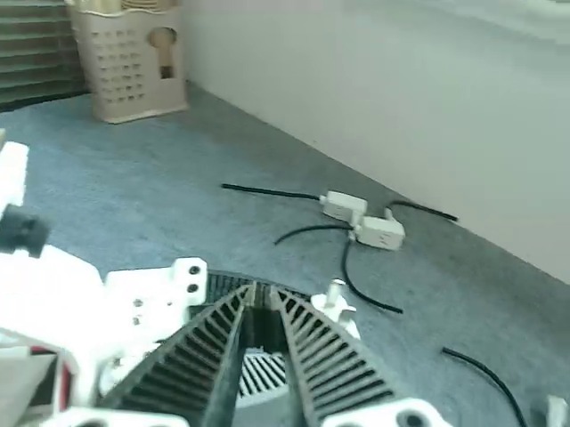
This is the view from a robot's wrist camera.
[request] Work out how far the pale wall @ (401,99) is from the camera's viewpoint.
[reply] About 56.2cm
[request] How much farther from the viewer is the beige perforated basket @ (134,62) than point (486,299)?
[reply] About 17.9cm
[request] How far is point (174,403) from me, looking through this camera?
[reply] About 8.1cm
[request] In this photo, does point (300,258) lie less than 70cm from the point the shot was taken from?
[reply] Yes
